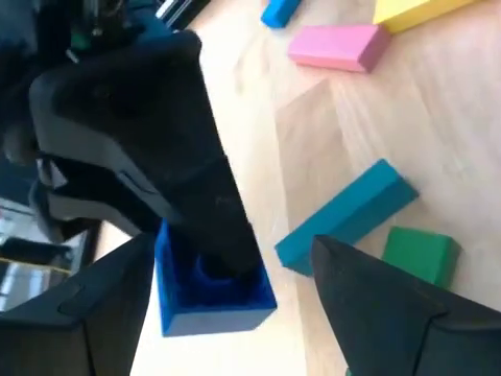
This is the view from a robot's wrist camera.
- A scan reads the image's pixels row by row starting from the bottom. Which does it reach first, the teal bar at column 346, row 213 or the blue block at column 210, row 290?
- the blue block
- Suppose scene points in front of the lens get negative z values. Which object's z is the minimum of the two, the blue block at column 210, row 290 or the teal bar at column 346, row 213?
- the teal bar
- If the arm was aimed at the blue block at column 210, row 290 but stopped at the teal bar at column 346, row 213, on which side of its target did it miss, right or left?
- right
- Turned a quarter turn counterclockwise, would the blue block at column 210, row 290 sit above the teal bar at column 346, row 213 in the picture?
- no
